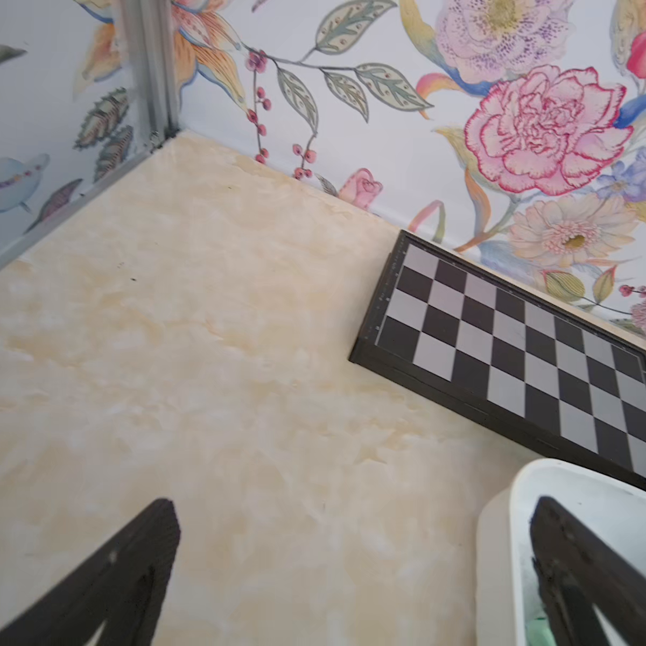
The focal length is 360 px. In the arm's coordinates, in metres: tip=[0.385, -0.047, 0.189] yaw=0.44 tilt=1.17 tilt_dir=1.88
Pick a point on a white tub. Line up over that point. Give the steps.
White tub: pixel (632, 521)
Spot straight below the gripper: (275, 583)
Error right in the image ≈ 0.259 m
Error up in the image ≈ 0.037 m
Image right, in the arm's axes = (cos(yaw), sin(yaw)) = (cos(0.44), sin(0.44)) = (0.905, 0.426)
Image up, in the arm's axes = (-sin(yaw), cos(yaw)) = (-0.426, 0.905)
Move = error right × image right + error up × image up = 0.259 × (0.905, 0.426) + 0.037 × (-0.426, 0.905) = (0.219, 0.144) m
New position = tip + move = (0.385, -0.047) + (0.219, 0.144) = (0.604, 0.097) m
Length of the move = √(0.219² + 0.144²) = 0.262 m
Already lined up (within 0.02 m)? 0.262 ≥ 0.02, so no
